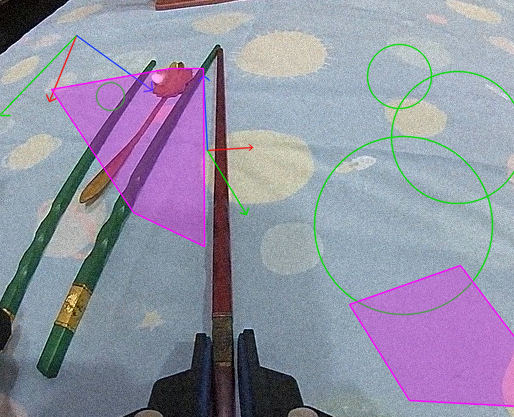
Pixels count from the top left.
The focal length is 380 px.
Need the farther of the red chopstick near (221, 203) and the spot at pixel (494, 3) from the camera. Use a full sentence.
From the camera's viewpoint, the farther of the red chopstick near (221, 203) and the spot at pixel (494, 3) is the spot at pixel (494, 3).
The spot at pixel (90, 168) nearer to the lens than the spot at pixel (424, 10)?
yes
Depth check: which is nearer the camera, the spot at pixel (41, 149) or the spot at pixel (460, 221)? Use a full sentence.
Comparing the spot at pixel (41, 149) with the spot at pixel (460, 221), the nearer to the camera is the spot at pixel (460, 221).
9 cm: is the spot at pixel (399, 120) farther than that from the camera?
yes
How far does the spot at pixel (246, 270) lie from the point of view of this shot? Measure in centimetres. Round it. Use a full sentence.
From the viewpoint of this photo, the spot at pixel (246, 270) is 14 cm away.
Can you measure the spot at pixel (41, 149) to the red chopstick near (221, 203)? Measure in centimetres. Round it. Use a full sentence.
The direct distance between the spot at pixel (41, 149) and the red chopstick near (221, 203) works out to 14 cm.
